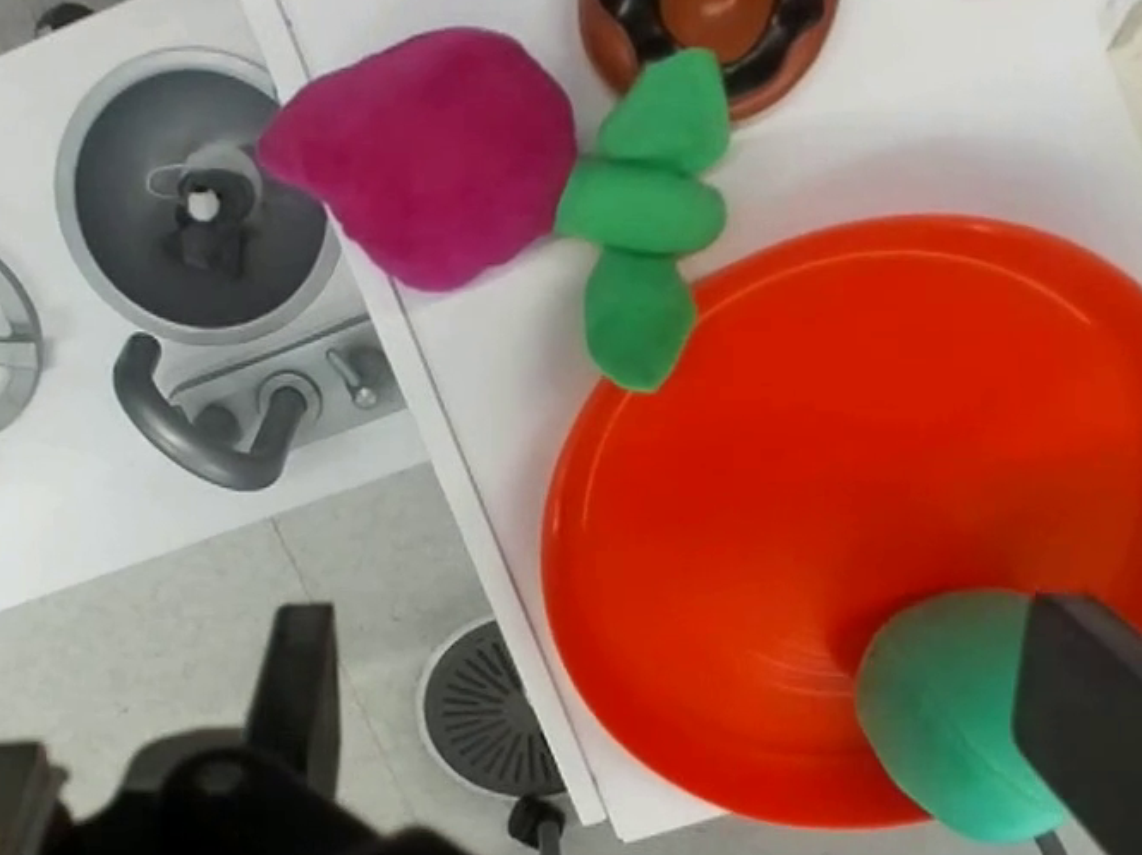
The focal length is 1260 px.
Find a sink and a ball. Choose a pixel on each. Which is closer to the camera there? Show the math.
Sink: at (200, 203), depth ≈ 73.1 cm
Ball: at (941, 716), depth ≈ 32.5 cm
Compare the depths: 32.5 < 73.1
Closer: ball
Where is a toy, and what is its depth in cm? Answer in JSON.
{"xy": [435, 157], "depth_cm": 28.3}
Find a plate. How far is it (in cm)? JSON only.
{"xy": [821, 476], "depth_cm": 35.0}
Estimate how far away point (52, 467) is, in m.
0.77
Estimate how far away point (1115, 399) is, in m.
0.34
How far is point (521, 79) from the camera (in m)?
0.29
